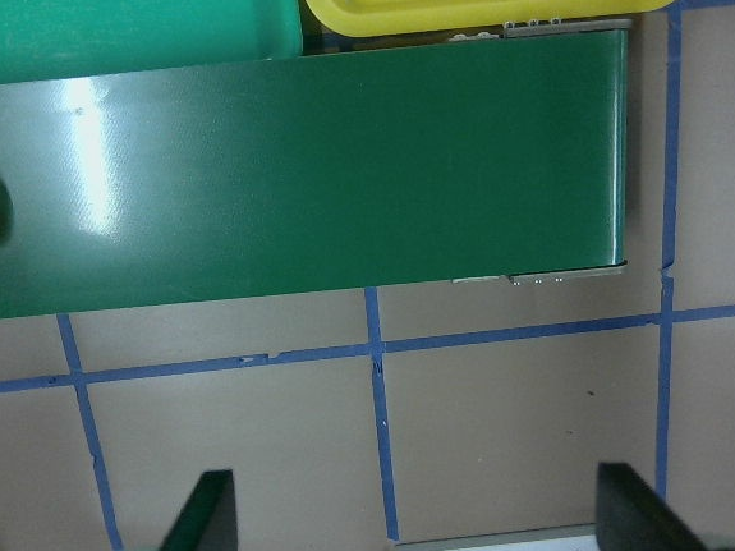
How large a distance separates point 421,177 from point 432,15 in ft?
0.372

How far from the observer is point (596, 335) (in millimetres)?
489

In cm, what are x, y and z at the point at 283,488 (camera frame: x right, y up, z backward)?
(-7.4, -18.6, -52.2)

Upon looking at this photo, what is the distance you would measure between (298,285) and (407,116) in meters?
0.130

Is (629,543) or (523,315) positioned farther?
(523,315)

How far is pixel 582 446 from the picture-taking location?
516mm

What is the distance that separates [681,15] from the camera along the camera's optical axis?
42.3cm

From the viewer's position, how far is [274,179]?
0.379 meters

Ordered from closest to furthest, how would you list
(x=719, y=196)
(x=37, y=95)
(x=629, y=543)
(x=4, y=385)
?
(x=629, y=543) < (x=37, y=95) < (x=719, y=196) < (x=4, y=385)

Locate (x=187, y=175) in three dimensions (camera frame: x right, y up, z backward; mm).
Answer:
(-114, 63, -377)

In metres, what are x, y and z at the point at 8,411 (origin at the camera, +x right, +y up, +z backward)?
(-0.300, -0.113, -0.497)

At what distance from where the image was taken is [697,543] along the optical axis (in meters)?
0.113

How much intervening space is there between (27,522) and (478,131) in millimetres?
506

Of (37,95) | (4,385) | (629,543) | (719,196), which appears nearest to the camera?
(629,543)

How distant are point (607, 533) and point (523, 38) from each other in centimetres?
30.1

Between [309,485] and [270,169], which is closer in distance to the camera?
[270,169]

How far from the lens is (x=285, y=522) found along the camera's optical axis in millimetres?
530

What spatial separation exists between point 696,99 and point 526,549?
1.315ft

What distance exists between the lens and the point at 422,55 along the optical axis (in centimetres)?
36.0

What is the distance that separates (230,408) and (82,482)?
0.491 feet

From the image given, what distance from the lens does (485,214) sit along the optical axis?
387 mm

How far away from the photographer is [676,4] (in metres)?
0.421

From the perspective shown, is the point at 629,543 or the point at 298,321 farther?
the point at 298,321
